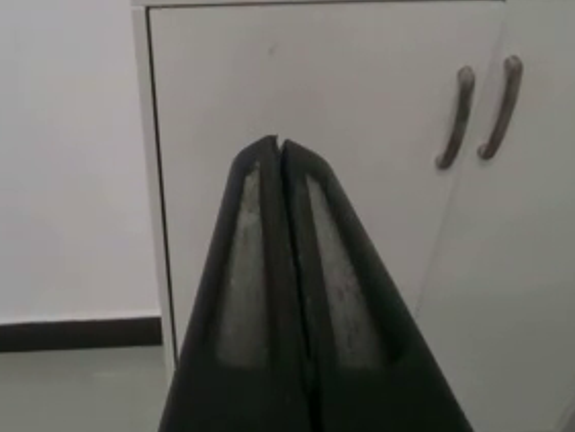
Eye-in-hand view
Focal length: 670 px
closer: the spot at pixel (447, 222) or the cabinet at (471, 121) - The cabinet at (471, 121)
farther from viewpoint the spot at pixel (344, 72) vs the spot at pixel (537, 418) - The spot at pixel (537, 418)
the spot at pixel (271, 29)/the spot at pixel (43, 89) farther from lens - The spot at pixel (43, 89)
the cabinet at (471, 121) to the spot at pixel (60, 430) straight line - 736 millimeters
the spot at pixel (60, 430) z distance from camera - 933 millimeters
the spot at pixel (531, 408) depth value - 815 millimeters
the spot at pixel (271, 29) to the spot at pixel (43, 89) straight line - 394 millimeters
